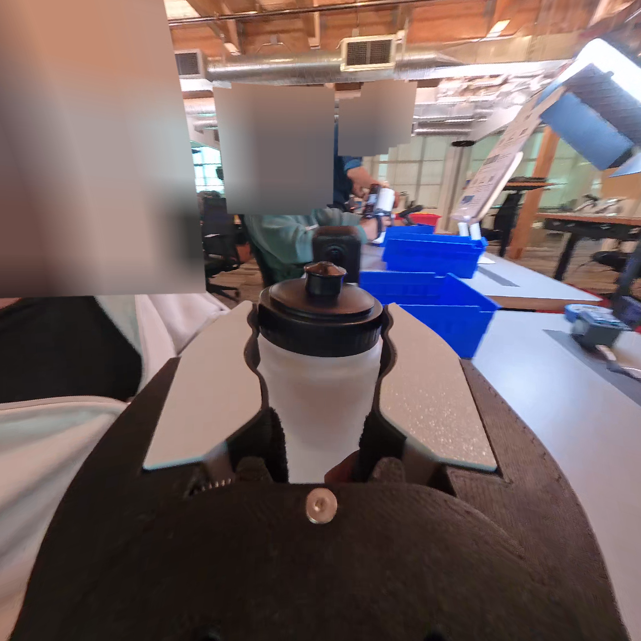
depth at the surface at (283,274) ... 1096 mm
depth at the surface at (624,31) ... 3335 mm
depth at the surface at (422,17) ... 3731 mm
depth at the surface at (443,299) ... 617 mm
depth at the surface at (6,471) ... 165 mm
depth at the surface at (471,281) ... 798 mm
